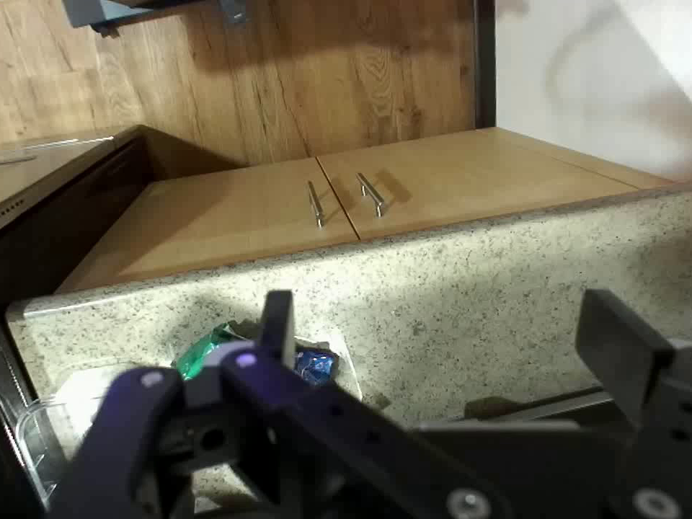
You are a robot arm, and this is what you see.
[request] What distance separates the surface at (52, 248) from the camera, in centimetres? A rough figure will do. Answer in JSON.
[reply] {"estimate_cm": 70}
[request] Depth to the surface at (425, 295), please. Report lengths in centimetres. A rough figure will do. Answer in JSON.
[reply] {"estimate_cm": 62}
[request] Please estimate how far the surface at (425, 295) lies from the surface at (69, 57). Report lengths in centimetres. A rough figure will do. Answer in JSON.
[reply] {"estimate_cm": 108}
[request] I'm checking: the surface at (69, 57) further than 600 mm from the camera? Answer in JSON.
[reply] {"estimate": true}
